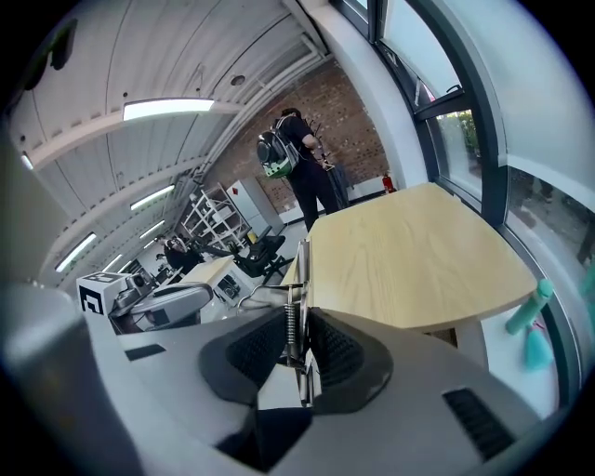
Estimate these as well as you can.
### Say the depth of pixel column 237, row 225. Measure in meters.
About 4.086m from the camera.

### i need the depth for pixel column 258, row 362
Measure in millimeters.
71mm or so.

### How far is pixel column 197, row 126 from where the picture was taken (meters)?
I'd say 2.006m.

